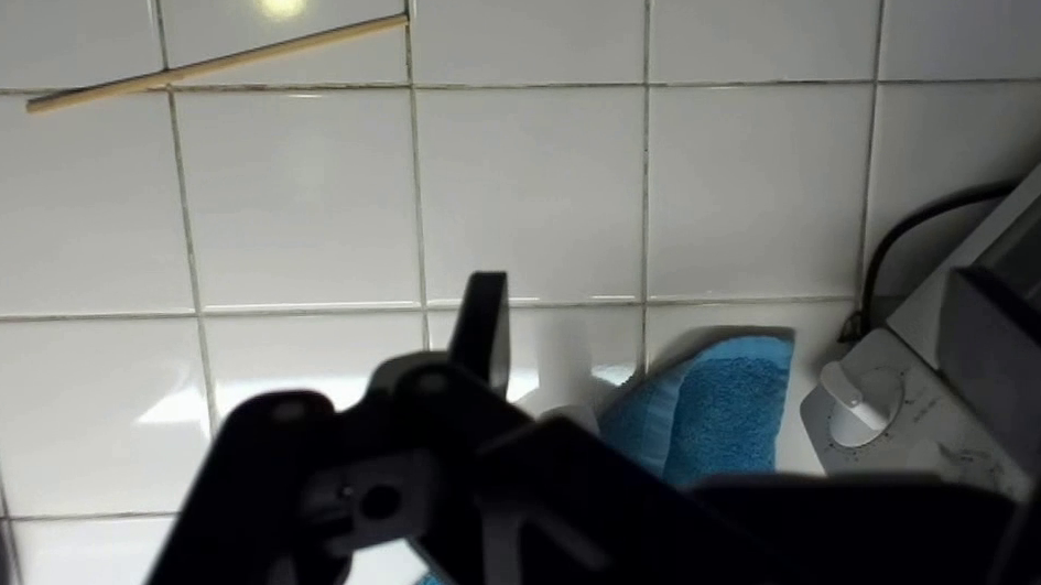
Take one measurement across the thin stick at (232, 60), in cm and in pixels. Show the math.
Actual size ≈ 18.2 cm
Edges: (26, 108), (408, 20)
Apparent size = √((408 - 26)² + (108 - 20)²) = 392 px
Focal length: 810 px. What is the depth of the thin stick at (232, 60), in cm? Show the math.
Distance from the camera = focal length · actual size / apparent size = 810 · 18.2 / 392 = 37.6 cm
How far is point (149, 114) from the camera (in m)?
0.379
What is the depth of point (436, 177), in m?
0.393
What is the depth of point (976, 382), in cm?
14.7
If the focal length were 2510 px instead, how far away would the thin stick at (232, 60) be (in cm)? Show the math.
Distance from the camera = focal length · actual size / apparent size = 2510 · 18.2 / 392 = 116.5 cm
